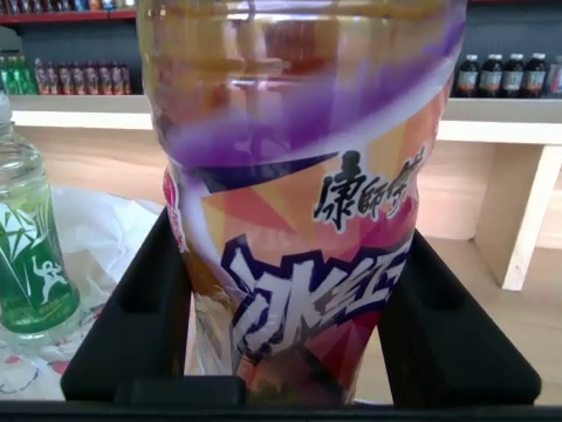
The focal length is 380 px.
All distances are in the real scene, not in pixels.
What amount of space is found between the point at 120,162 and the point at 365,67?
1.825 ft

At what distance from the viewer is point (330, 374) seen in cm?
9.7

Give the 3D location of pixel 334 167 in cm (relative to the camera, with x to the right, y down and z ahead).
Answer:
(0.9, -0.7, 6.8)

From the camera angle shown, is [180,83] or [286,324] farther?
[286,324]

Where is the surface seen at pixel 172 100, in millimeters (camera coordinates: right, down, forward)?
(-19, -19, 66)

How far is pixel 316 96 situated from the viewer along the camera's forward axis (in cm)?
6.2

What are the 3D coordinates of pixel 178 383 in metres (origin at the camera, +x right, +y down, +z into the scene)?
(-0.018, 0.029, 0.065)

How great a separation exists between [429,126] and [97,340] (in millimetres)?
75

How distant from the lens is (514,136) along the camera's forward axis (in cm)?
35.2

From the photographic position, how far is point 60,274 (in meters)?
0.324

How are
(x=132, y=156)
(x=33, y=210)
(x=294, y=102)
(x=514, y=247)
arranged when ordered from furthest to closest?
(x=132, y=156), (x=514, y=247), (x=33, y=210), (x=294, y=102)

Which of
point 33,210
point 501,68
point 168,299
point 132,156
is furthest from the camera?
point 501,68

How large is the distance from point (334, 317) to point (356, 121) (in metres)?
0.043

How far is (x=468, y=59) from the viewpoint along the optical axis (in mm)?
1644

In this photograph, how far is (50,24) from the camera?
1.892m

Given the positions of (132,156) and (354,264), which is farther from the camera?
(132,156)

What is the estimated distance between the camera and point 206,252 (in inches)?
3.10

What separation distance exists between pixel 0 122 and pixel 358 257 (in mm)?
298

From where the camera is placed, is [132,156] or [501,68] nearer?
[132,156]

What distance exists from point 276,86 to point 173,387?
52 mm

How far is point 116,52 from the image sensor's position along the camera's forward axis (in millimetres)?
1919

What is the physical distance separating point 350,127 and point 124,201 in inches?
15.39

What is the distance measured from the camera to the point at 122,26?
1.864 meters
